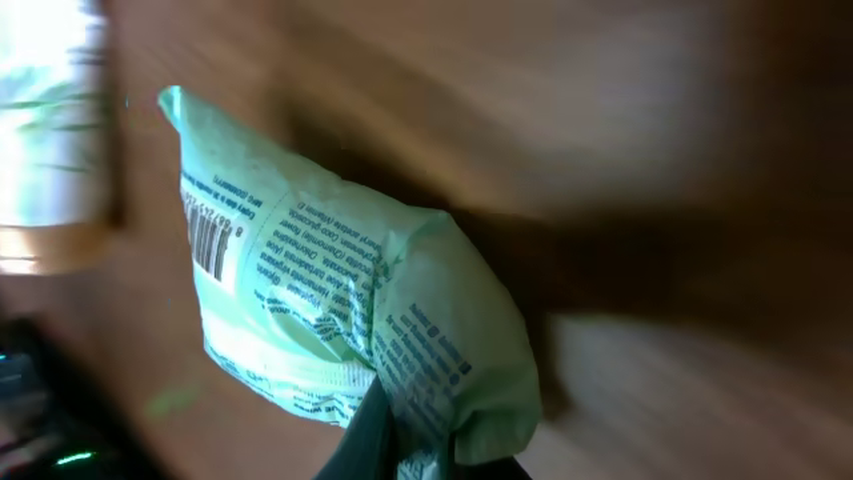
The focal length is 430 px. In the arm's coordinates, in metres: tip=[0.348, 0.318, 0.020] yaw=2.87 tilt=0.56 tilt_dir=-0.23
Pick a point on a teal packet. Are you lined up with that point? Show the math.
Teal packet: pixel (351, 291)
Going straight down, the gripper lands at: (473, 335)
Offset right in the image: about -0.014 m
Offset up in the image: about 0.025 m
Image right, in the arm's axes = (cos(yaw), sin(yaw)) = (cos(2.87), sin(2.87)) = (-0.963, 0.268)
Image up, in the arm's axes = (-sin(yaw), cos(yaw)) = (-0.268, -0.963)
Move = offset right * image right + offset up * image up = -0.014 * (-0.963, 0.268) + 0.025 * (-0.268, -0.963) = (0.007, -0.028) m
Target = tip + move = (0.348, 0.318) + (0.007, -0.028) = (0.355, 0.290) m
Length of the move = sqrt(0.007^2 + (-0.028)^2) = 0.029 m
Lined up (within 0.02 m)? 0.029 >= 0.02, so no
